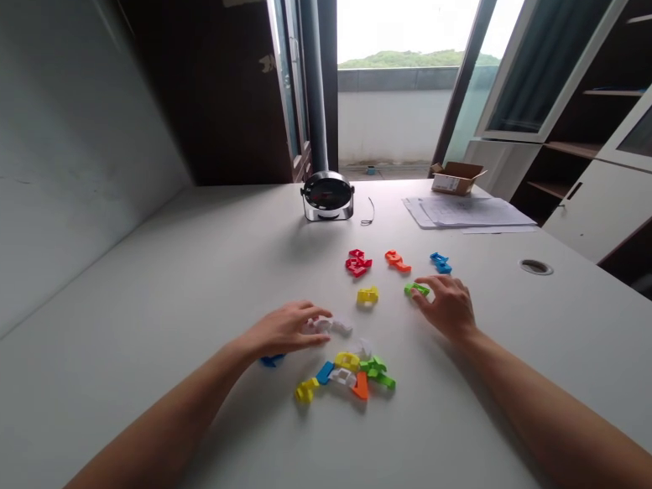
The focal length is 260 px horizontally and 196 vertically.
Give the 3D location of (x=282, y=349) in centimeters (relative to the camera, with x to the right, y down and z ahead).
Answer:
(-6.2, 19.9, 37.9)

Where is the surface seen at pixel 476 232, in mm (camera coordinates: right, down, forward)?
(425, -47, 729)

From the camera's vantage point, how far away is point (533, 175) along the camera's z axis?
6.813m

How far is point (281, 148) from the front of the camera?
1.035 m

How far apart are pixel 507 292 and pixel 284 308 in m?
0.499

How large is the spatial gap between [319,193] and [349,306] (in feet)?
1.366

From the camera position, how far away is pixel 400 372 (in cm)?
39.2

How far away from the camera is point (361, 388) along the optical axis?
37.2 centimetres

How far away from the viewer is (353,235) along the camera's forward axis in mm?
727

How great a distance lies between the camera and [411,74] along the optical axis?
2.297m

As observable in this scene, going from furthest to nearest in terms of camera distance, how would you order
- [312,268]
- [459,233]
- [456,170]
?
[456,170]
[459,233]
[312,268]

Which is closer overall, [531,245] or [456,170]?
[531,245]

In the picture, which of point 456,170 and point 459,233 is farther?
point 456,170

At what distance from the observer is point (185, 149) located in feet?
3.460

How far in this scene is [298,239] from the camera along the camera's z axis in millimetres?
725

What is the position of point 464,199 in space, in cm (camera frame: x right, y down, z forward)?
(47.8, -20.5, 89.3)

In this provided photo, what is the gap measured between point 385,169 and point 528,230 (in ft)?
8.634

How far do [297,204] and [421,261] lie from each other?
0.513 m

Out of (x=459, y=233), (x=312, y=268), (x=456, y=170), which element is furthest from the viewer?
(x=456, y=170)

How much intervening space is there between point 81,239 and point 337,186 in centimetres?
68.8

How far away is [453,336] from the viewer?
397 mm

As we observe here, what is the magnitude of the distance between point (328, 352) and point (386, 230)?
0.464 meters
